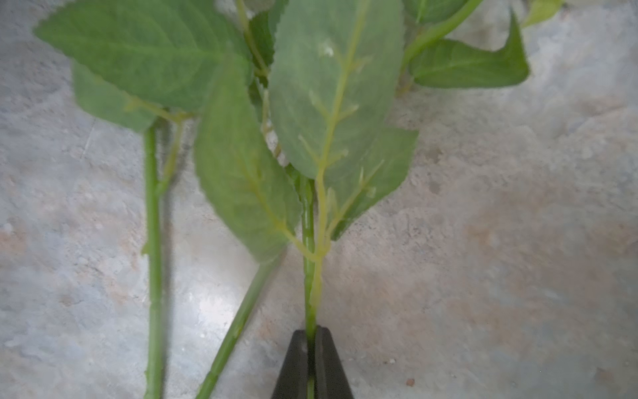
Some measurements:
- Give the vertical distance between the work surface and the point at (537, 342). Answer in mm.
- 0mm.
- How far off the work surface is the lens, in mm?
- 101mm.
